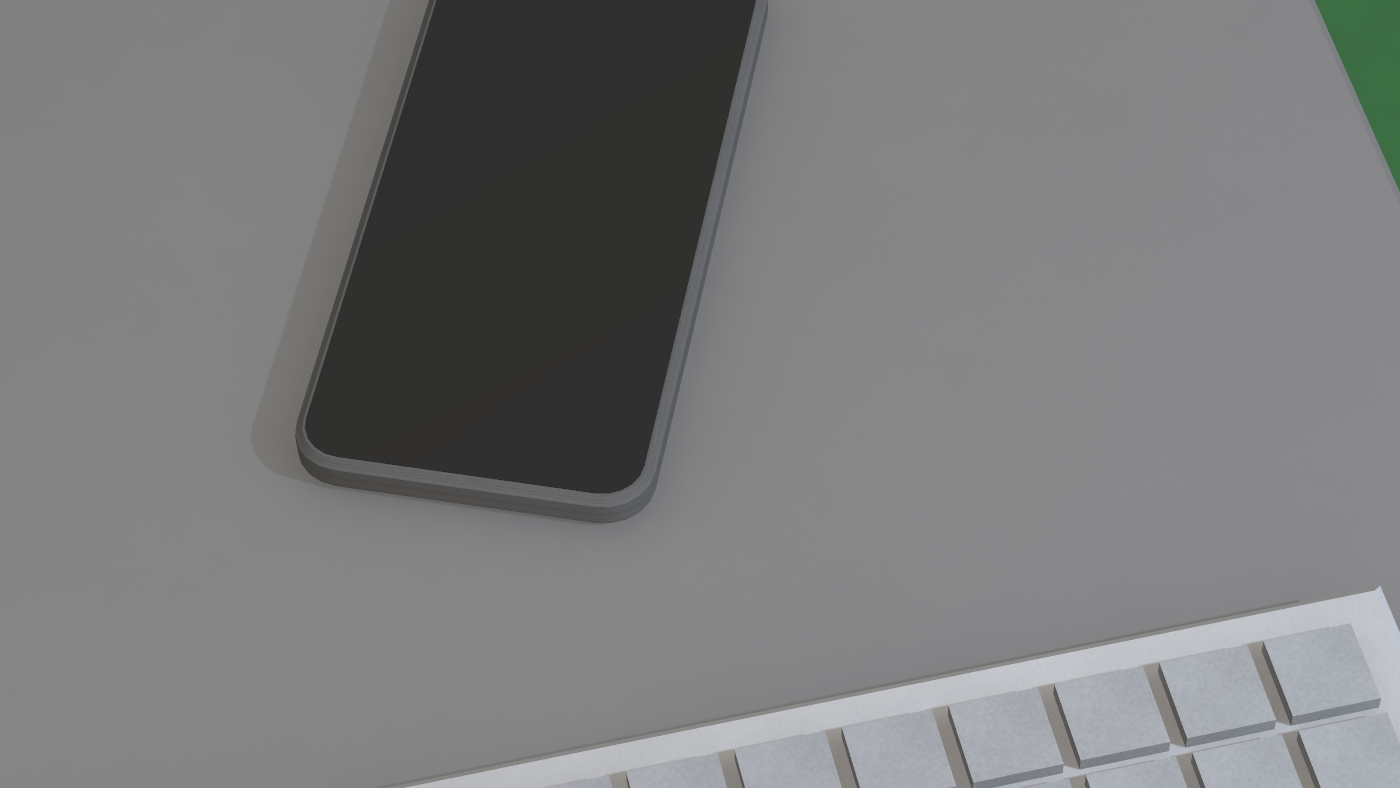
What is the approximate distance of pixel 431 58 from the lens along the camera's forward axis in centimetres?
74.4

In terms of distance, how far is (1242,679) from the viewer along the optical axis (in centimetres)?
64.0

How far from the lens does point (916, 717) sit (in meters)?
0.637

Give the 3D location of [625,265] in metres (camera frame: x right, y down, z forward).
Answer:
(-0.014, -0.025, 0.710)

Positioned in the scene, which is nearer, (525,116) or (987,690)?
(987,690)

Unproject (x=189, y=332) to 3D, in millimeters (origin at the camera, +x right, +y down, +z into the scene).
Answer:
(-98, -12, 712)

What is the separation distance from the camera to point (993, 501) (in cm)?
68.5

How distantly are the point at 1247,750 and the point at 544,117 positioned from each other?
0.199 meters

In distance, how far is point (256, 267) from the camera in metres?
0.722

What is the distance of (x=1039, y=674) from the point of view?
64.5 centimetres

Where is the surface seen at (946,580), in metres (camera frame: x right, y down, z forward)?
(0.045, 0.034, 0.675)

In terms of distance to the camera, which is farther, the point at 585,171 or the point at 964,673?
the point at 585,171

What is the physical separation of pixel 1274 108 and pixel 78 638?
0.856 ft

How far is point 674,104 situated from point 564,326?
6.0 centimetres

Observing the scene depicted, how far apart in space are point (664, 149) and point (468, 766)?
0.464ft

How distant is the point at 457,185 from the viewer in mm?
723

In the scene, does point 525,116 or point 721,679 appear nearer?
point 721,679

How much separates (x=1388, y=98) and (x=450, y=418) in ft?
3.883

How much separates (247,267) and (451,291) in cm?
4.4

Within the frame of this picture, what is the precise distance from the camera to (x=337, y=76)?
29.63 inches

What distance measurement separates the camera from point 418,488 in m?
0.683
